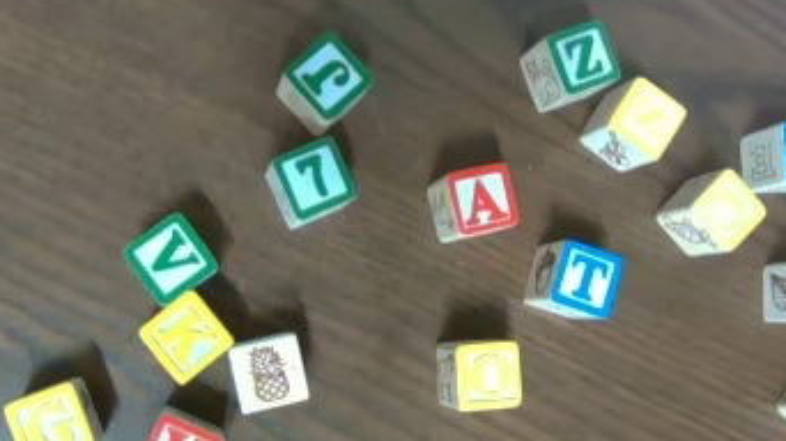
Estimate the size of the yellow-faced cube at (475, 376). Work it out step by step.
True span ≈ 3.7 cm
Endpoints: (437, 378), (520, 374)
Apparent span = √((520 − 437)² + (378 − 374)²) = 83 px
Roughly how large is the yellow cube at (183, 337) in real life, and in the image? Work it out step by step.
True span ≈ 3.0 cm
Endpoints: (157, 359), (213, 315)
Apparent span = √((213 − 157)² + (359 − 315)²) = 71 px
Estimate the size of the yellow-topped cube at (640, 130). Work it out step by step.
True span ≈ 3.7 cm
Endpoints: (603, 103), (666, 150)
Apparent span = √((666 − 603)² + (150 − 103)²) = 79 px
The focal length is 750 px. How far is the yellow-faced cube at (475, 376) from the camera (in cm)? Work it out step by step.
Depth = focal length × true span ÷ apparent span = 750 × 3.7 ÷ 83 = 33.4 cm
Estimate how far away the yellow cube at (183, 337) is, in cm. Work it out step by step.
Depth = focal length × true span ÷ apparent span = 750 × 3.0 ÷ 71 = 31.7 cm
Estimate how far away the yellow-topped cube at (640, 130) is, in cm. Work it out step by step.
Depth = focal length × true span ÷ apparent span = 750 × 3.7 ÷ 79 = 35.1 cm
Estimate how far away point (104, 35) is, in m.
0.349
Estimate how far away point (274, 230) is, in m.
0.357
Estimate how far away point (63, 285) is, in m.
0.343
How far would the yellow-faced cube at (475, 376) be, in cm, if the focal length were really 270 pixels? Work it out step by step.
Depth = focal length × true span ÷ apparent span = 270 × 3.7 ÷ 83 = 12.0 cm
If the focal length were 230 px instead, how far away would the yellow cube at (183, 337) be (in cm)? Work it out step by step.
Depth = focal length × true span ÷ apparent span = 230 × 3.0 ÷ 71 = 9.7 cm
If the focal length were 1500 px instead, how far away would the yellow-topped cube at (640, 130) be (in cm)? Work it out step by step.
Depth = focal length × true span ÷ apparent span = 1500 × 3.7 ÷ 79 = 70.3 cm
